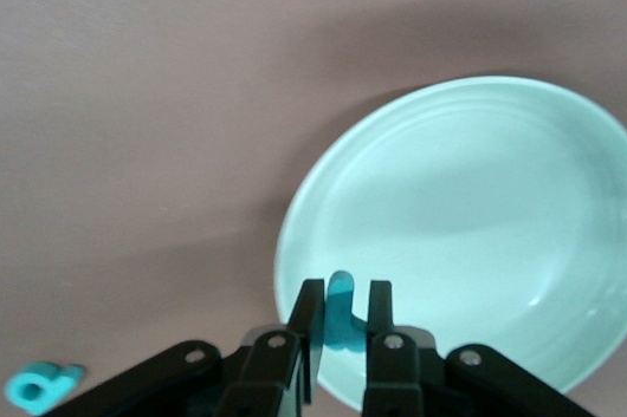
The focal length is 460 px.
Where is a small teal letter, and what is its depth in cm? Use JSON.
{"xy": [338, 305], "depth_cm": 14.8}
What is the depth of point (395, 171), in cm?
23.1
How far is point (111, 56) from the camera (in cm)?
20.6
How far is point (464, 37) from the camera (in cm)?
22.2
